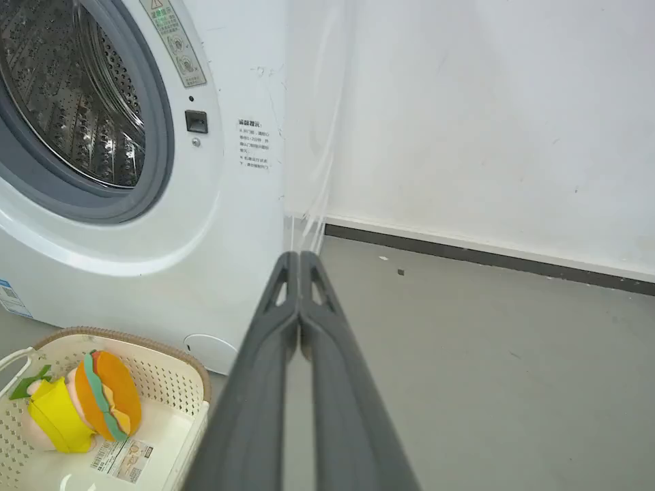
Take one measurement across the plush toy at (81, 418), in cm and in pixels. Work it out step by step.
Physical span: about 12.5 cm
Endpoints: (68, 373), (90, 448)
Span in the image = sqrt((90 - 68)^2 + (448 - 373)^2) = 78 px
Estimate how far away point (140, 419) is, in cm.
53.4
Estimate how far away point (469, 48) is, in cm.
65.6
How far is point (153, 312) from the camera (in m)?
0.545
